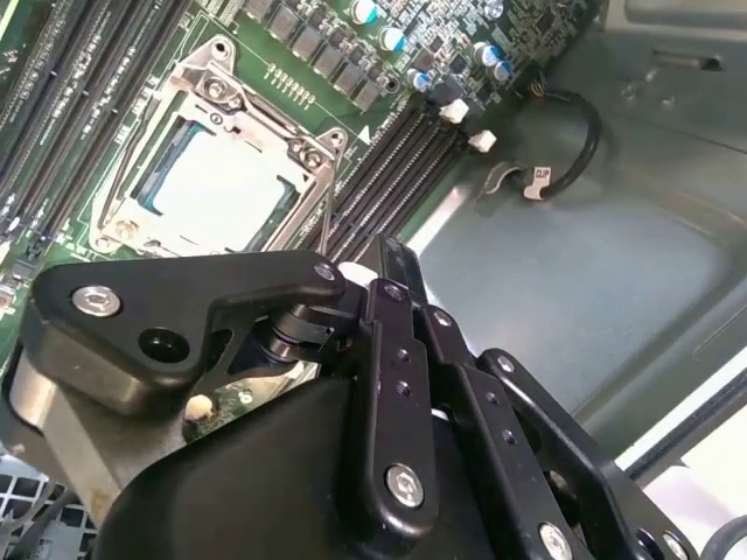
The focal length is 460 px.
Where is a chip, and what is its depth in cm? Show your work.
Pixel: (330, 57)
Edge pixels: (319, 74), (336, 49)
Size in the image = sqrt((336 - 319)^2 + (74 - 49)^2) = 30 px
Real size ≈ 1.1 cm
Distance from the camera = focal length * real size / size in the image = 460 * 1.1 / 30 = 16.9 cm
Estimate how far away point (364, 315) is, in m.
0.11
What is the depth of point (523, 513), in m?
0.07
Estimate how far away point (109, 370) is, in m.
0.06
